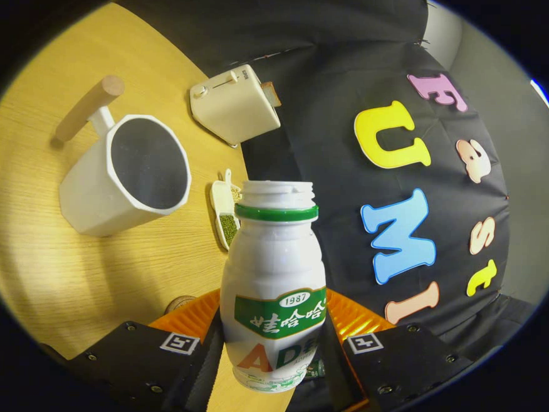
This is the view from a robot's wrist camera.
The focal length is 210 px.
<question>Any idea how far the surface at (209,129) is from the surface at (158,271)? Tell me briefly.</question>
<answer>They're about 36.3 cm apart.</answer>
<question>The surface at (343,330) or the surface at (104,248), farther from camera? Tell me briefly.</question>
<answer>the surface at (104,248)</answer>
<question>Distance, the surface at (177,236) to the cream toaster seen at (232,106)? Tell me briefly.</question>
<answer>Looks like 29.7 cm.</answer>
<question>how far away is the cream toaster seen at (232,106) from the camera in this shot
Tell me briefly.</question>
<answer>Somewhere near 35.7 cm.</answer>
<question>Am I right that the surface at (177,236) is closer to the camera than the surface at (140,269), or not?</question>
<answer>No</answer>
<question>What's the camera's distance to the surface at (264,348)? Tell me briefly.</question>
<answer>7.8 cm.</answer>
